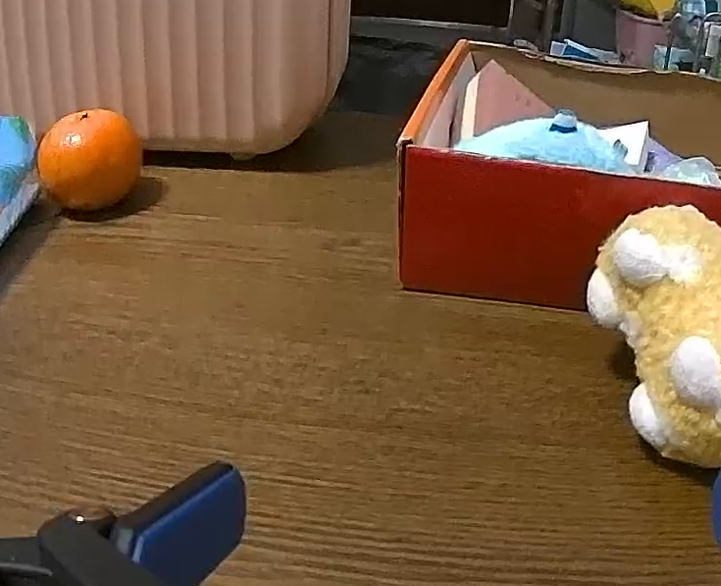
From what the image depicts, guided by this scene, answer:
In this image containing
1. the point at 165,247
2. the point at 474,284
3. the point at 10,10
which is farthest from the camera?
the point at 10,10

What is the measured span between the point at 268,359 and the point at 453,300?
0.295 feet

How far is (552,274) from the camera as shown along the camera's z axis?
31.3 cm

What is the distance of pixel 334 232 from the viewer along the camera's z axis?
0.386 metres

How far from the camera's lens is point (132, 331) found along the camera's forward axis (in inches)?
12.14

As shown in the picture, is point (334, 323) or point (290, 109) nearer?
point (334, 323)

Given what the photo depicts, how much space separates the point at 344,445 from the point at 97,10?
1.042 ft

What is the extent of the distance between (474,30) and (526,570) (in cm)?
459.6

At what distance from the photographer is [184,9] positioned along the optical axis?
15.92 inches

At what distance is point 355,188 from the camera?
43.4cm

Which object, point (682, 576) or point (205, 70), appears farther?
point (205, 70)

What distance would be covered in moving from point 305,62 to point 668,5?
2.244 m

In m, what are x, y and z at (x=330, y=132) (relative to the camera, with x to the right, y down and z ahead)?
(-0.023, -0.114, 0.517)

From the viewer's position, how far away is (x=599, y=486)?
0.760 ft

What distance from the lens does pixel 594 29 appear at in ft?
8.807

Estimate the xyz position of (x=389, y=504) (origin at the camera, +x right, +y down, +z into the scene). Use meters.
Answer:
(0.008, 0.067, 0.228)

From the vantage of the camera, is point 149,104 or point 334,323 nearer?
point 334,323

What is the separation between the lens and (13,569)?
8.9 centimetres

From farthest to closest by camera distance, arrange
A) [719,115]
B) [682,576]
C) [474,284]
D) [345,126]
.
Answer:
[345,126]
[719,115]
[474,284]
[682,576]

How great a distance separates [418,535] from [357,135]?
351 millimetres

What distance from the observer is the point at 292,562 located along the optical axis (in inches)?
8.19

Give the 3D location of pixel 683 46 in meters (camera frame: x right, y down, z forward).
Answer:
(0.924, -0.730, 1.914)

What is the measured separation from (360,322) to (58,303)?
0.144 meters
